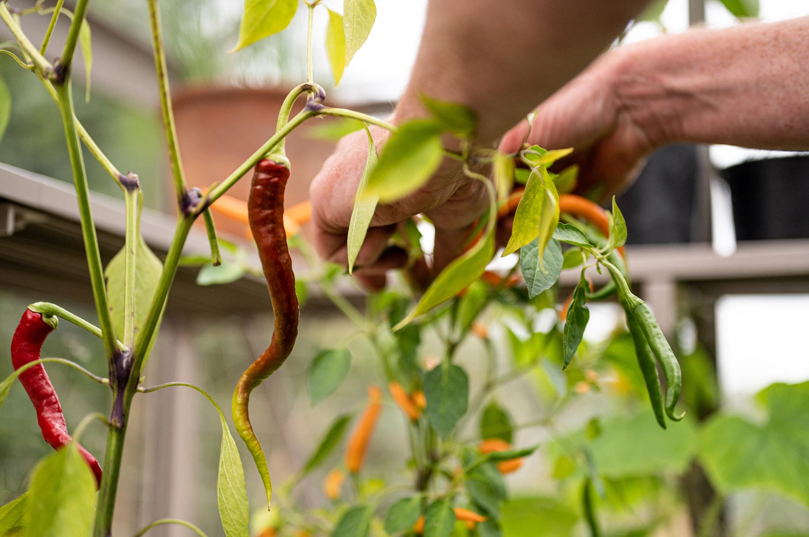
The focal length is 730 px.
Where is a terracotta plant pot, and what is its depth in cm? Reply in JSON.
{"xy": [241, 135], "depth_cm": 67.3}
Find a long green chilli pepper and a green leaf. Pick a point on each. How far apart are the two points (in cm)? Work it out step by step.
Long green chilli pepper: pixel (278, 297), depth ≈ 28.5 cm
Green leaf: pixel (362, 208), depth ≈ 28.0 cm
Difference in the image plane ≈ 4.7 cm
Depth difference = 28.5 - 28.0 = 0.5 cm
Straight-line distance = √(difference in the image plane² + depth difference²) = √(4.7² + 0.5²) = 4.7 cm
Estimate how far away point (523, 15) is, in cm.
22.4
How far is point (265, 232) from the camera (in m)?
0.281
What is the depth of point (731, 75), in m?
0.448
